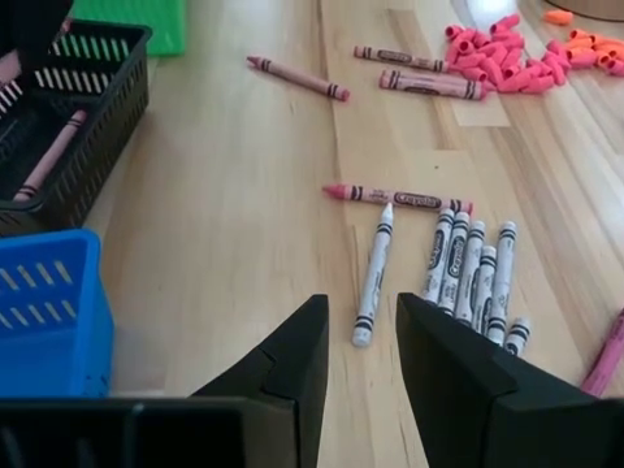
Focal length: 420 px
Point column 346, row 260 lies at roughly 24 cm from the camera.
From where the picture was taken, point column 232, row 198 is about 26 cm away.
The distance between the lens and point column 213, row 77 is 34 cm.
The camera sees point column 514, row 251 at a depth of 24 cm.
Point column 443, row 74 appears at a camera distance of 35 cm.
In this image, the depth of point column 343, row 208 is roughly 26 cm.
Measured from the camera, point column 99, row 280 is 17 cm away.
